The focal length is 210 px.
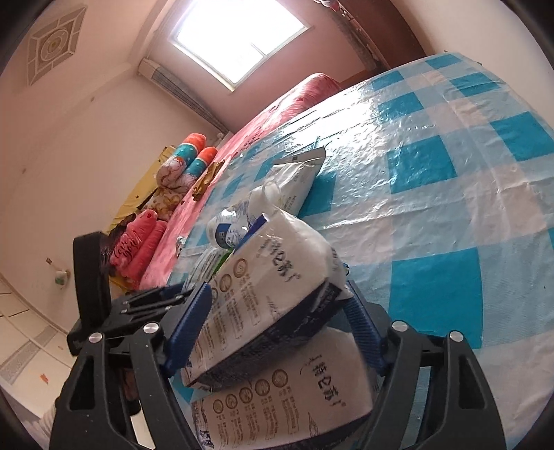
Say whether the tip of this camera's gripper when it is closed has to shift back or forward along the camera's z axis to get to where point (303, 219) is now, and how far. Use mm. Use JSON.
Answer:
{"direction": "forward", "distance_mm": 76}

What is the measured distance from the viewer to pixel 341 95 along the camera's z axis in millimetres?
329

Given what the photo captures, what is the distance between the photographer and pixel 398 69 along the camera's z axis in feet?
0.803

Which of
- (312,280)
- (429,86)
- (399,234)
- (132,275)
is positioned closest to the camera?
(312,280)

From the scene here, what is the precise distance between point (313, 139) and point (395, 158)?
6.17 inches

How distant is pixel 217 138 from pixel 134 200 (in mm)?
1479

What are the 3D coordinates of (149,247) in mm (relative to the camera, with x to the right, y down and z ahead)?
(-1162, 164, 1654)

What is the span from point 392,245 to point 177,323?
129mm

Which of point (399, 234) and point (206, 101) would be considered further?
point (206, 101)

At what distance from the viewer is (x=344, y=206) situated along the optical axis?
17.6 cm

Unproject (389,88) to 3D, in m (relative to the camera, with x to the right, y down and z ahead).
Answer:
(0.161, -0.207, 0.232)

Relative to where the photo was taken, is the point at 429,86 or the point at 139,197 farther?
the point at 139,197

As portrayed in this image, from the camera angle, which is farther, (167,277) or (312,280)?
(167,277)

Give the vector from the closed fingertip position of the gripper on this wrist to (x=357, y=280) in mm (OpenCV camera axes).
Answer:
(50, -3, 0)

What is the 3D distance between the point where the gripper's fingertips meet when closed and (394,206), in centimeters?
9.9

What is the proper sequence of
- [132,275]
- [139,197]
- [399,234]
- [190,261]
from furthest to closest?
1. [139,197]
2. [132,275]
3. [190,261]
4. [399,234]

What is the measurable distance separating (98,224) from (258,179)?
96.17 inches

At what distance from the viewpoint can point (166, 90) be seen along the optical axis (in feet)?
7.903

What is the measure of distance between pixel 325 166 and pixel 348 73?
254.4 cm

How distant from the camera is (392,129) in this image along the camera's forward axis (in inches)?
7.18

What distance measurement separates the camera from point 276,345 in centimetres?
9.2

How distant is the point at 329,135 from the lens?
10.51 inches

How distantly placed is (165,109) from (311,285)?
3558 millimetres

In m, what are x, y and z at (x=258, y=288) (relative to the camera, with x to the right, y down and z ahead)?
(-0.010, 0.028, 0.099)

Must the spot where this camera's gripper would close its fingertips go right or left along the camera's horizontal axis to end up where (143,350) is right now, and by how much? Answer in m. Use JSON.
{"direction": "left", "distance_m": 0.048}

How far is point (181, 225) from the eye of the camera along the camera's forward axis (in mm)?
1311

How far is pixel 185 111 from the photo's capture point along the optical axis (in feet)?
9.098
